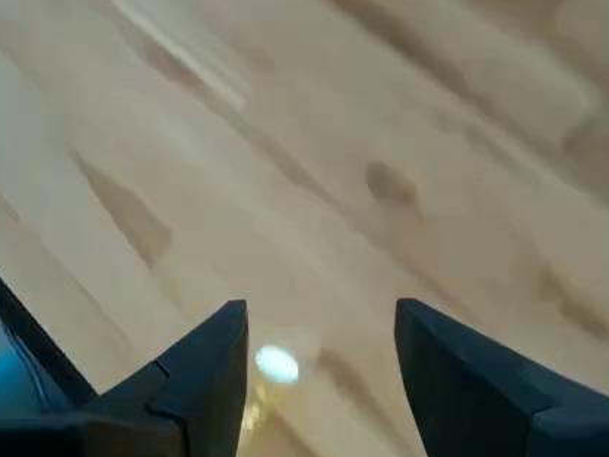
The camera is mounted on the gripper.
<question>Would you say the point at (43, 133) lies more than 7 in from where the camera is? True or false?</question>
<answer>true</answer>
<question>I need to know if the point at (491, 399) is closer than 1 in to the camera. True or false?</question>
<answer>false</answer>
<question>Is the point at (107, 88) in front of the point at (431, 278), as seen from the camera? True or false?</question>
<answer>false</answer>
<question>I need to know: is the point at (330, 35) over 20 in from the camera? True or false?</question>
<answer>false</answer>
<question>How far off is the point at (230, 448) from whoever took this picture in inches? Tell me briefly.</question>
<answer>Roughly 3.2 in.</answer>
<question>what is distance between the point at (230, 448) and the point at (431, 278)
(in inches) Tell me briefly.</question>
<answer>Around 8.7 in, point to point.</answer>
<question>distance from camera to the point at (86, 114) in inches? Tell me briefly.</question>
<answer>14.1 in, roughly.</answer>
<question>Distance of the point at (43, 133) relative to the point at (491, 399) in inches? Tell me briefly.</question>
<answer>Close to 15.6 in.</answer>
